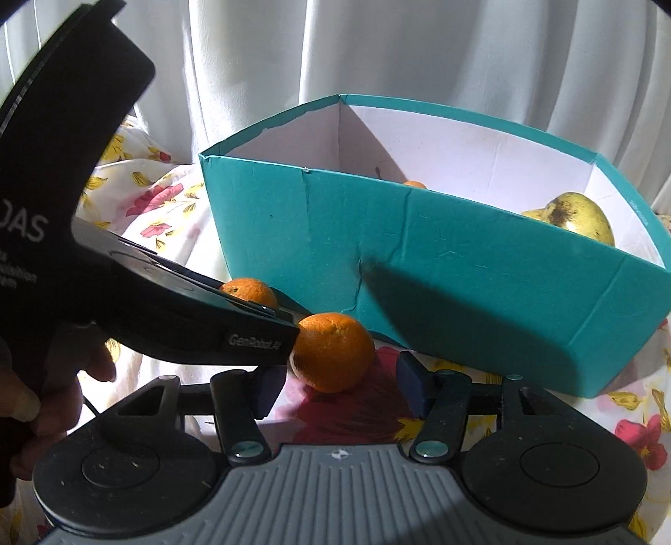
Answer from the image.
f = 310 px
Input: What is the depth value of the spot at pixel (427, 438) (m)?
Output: 0.06
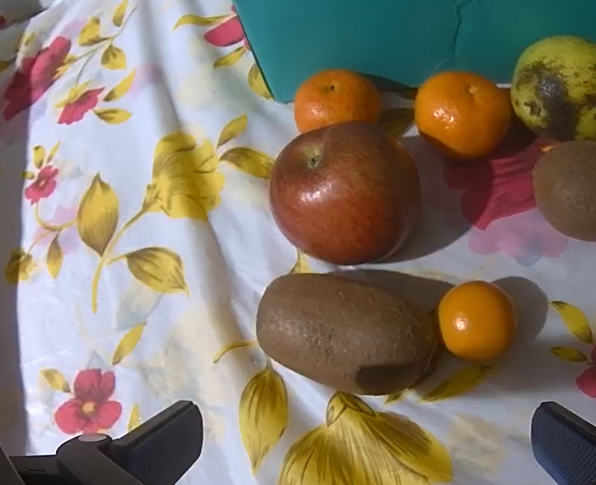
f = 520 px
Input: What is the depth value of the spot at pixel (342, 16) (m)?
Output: 0.23
